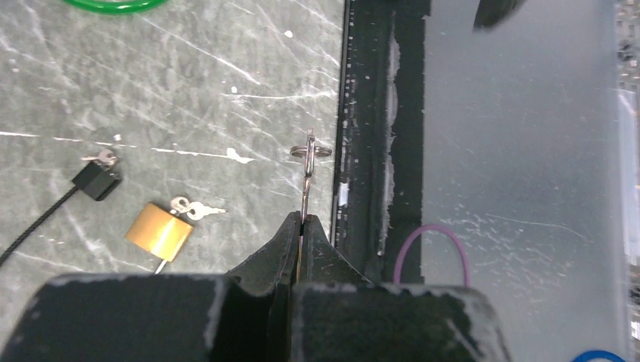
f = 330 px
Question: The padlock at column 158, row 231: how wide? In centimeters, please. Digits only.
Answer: 5.6

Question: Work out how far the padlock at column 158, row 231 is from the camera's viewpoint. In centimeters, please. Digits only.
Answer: 34.8

